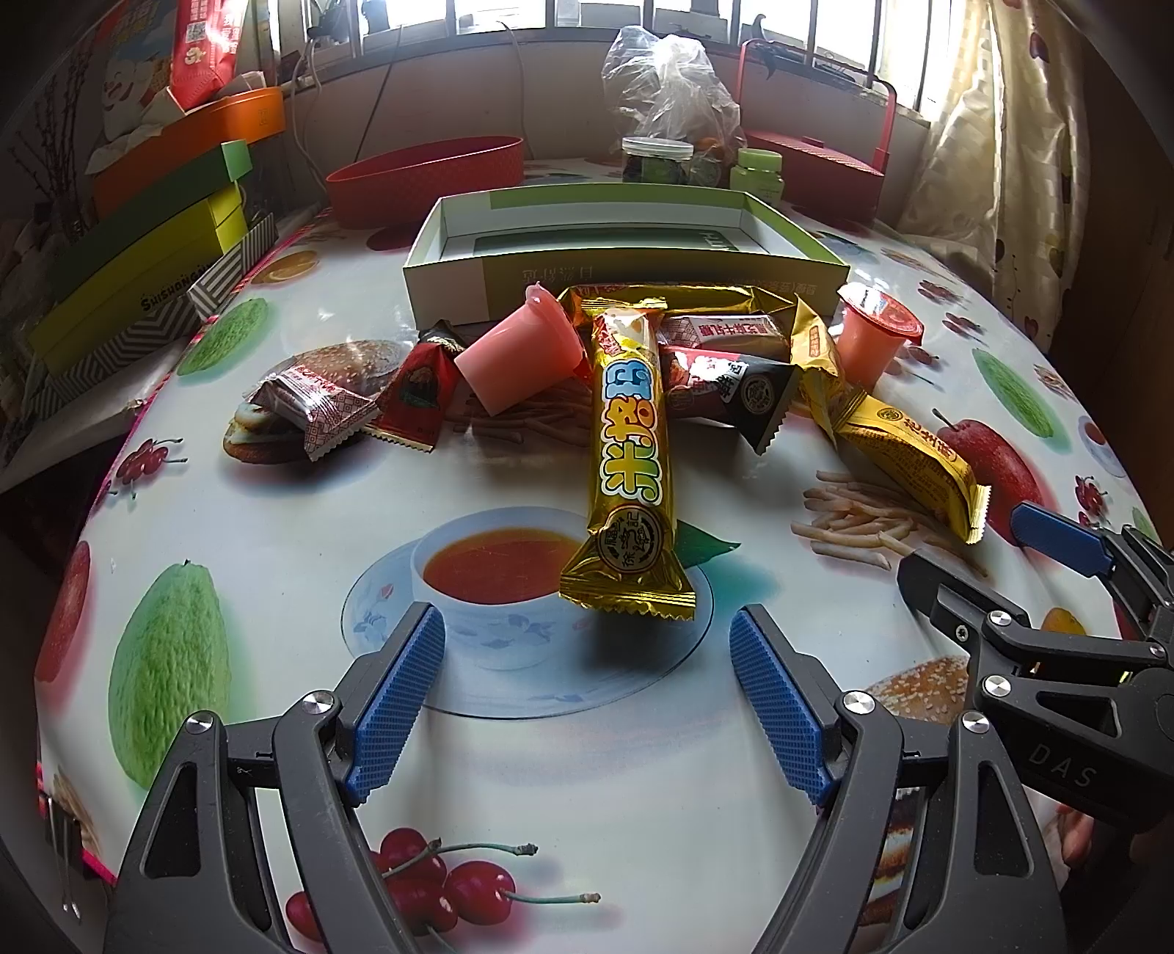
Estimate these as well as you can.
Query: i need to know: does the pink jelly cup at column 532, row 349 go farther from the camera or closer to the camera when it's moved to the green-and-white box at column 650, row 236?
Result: farther
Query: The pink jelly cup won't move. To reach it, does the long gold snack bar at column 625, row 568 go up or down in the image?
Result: up
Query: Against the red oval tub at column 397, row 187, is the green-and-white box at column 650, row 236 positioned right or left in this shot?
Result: right
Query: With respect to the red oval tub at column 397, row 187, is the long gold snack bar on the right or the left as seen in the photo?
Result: right
